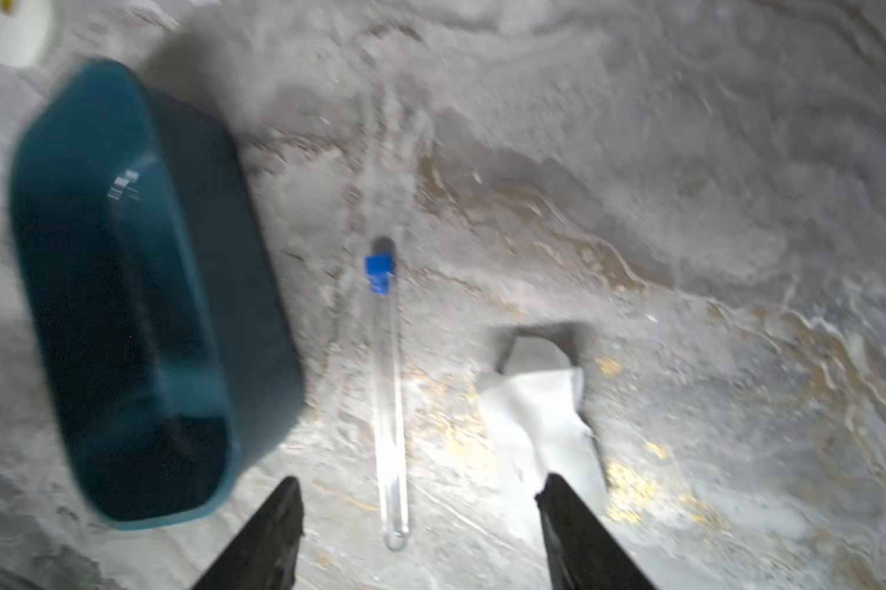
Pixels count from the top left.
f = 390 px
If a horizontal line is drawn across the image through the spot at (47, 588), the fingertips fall above it.
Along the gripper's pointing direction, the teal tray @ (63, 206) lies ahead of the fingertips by 20.8 centimeters.
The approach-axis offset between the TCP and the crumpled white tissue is 7.4 centimeters.
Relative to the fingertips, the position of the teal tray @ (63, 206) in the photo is higher.
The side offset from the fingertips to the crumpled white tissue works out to 5.2 centimeters to the right.
